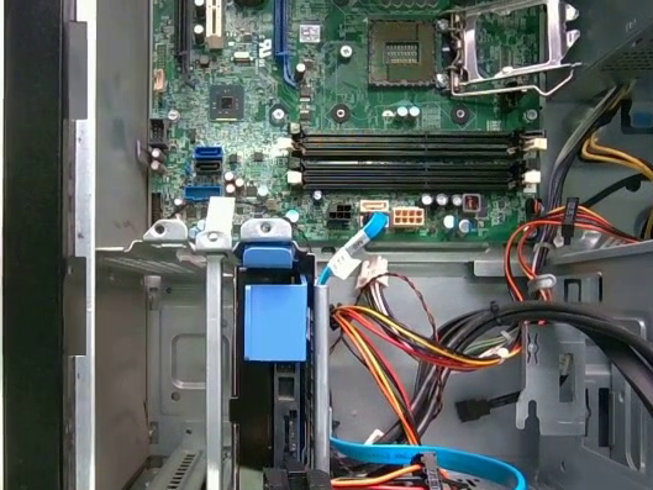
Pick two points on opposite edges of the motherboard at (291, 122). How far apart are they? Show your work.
Physical size ~ 24.2 cm
Edges: (151, 122), (540, 122)
Size in pixels = 540 - 151 = 389 px
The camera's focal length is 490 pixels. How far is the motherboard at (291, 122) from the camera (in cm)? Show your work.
Distance = focal length * physical size / size in pixels = 490 * 24.2 / 389 = 30.5 cm
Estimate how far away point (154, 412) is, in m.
0.320
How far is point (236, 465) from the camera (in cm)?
17.1
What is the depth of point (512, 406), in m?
0.318
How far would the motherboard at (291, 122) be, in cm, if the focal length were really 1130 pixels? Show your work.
Distance = focal length * physical size / size in pixels = 1130 * 24.2 / 389 = 70.3 cm
